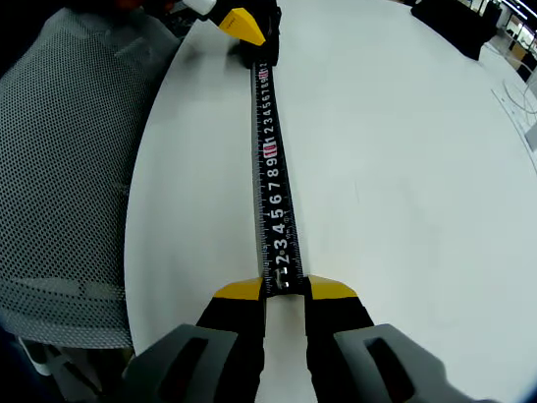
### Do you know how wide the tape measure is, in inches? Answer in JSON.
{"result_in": 1.0}

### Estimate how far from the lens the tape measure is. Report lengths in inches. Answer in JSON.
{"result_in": 5.0}

